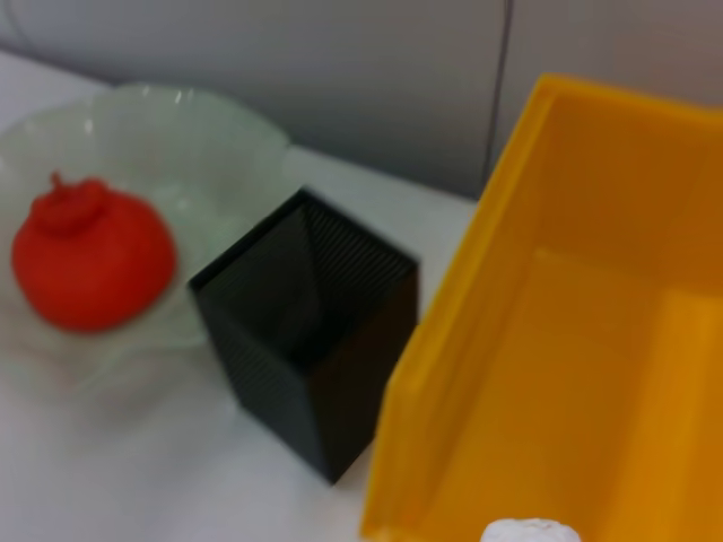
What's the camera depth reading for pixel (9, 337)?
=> 38.8 cm
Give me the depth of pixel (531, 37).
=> 40.8 cm
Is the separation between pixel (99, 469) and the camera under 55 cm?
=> Yep
